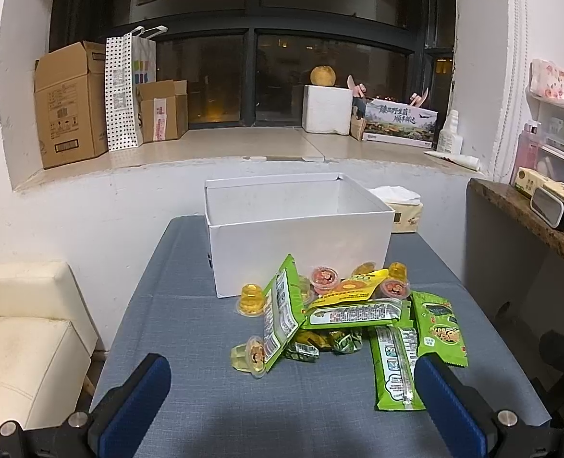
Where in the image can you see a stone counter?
(553, 235)

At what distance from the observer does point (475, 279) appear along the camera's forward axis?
0.959 metres

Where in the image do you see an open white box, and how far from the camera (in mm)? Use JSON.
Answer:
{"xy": [300, 230], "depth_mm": 408}

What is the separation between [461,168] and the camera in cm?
79.5

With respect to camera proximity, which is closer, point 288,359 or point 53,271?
point 288,359

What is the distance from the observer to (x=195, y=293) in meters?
0.434

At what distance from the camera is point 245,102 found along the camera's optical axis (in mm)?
1108

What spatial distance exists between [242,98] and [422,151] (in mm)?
708

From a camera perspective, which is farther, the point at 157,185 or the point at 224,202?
the point at 157,185

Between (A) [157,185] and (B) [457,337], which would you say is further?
(A) [157,185]

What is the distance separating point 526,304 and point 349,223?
1.314 meters

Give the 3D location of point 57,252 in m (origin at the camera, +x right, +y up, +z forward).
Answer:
(-0.676, -0.044, 0.699)

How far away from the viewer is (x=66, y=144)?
2.410 feet

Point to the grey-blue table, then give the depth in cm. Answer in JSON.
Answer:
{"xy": [281, 422], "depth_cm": 25.3}

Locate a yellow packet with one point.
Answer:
(356, 285)

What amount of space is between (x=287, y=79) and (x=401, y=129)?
49.2 cm

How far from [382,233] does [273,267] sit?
0.181 m

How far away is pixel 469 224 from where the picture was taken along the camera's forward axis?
0.836 m

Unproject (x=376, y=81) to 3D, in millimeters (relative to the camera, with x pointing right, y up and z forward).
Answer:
(399, 656, 1131)

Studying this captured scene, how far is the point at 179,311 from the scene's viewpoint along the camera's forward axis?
0.396 meters

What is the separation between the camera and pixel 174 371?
0.303 m
